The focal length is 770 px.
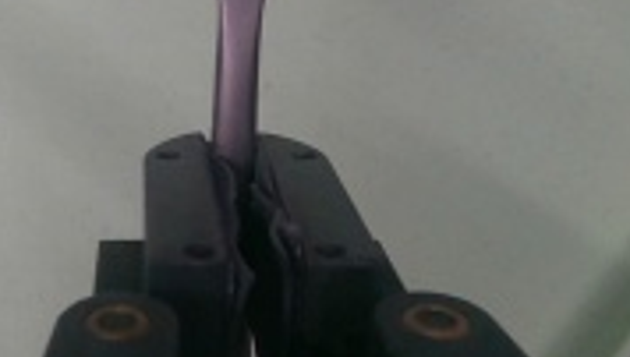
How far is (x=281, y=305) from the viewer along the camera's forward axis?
3.12 inches

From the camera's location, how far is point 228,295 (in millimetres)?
74

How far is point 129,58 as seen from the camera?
168 millimetres

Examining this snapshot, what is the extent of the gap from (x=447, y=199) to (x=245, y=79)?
0.273ft

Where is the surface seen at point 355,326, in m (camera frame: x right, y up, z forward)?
(0.004, -0.014, 0.078)

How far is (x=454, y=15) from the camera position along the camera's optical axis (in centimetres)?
17.1

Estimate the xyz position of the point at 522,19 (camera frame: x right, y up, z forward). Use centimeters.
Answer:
(4.2, 3.4, 17.2)

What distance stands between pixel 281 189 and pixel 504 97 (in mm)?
92

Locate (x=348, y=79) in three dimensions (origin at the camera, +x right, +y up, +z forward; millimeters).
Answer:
(7, 21, 170)

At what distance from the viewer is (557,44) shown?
0.563ft

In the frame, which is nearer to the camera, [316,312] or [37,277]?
[316,312]

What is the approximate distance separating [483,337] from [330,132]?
101mm

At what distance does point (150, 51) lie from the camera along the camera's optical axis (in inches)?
6.63

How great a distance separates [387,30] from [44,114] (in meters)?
0.08

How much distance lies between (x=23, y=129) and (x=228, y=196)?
0.10 meters

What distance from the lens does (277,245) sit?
8.3 cm

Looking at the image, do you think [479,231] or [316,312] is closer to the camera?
[316,312]

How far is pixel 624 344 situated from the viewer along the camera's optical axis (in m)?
0.16

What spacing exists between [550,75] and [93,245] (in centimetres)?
10.3

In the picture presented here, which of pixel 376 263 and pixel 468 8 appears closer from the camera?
pixel 376 263

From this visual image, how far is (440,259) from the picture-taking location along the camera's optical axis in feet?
0.55
